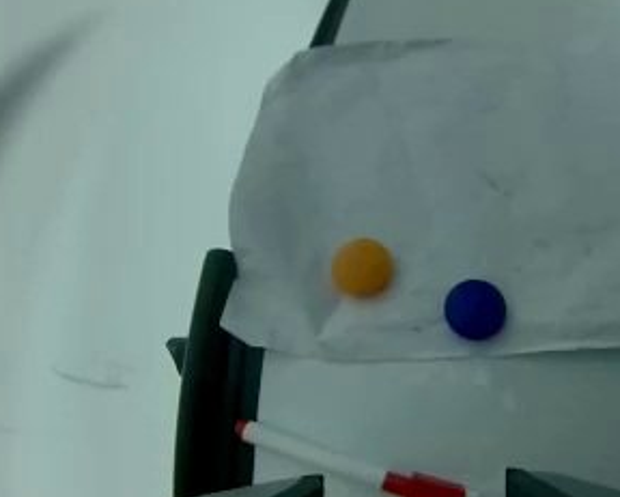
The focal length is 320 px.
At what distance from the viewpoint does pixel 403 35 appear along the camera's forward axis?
9.81 inches

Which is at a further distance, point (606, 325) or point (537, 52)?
point (537, 52)

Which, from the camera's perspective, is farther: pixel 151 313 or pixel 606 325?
pixel 151 313

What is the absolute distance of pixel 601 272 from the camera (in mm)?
117

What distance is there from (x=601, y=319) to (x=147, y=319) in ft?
1.569

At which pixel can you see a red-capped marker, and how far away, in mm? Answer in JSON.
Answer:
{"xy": [356, 472], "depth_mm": 121}

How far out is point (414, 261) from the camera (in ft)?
0.513

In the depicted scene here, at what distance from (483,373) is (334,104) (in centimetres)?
18.2

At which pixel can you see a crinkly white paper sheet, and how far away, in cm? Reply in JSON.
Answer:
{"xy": [532, 175], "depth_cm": 15.1}

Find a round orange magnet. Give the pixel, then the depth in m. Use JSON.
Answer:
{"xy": [360, 267], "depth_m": 0.158}

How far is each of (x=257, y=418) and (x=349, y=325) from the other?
0.066 m

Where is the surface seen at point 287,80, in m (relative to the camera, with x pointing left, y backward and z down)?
(0.019, -0.230, -0.117)

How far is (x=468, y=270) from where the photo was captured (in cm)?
14.5

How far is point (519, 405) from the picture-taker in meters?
0.113

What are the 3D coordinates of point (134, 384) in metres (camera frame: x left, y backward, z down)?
(0.239, -0.404, 0.165)

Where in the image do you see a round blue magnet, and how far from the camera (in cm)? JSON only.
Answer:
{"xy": [476, 308], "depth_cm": 13.0}

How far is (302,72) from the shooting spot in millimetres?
227

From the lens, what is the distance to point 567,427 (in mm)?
101

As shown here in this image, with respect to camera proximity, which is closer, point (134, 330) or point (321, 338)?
point (321, 338)

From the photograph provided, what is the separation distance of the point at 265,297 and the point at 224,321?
2.4 cm

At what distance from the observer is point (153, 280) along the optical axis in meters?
0.440
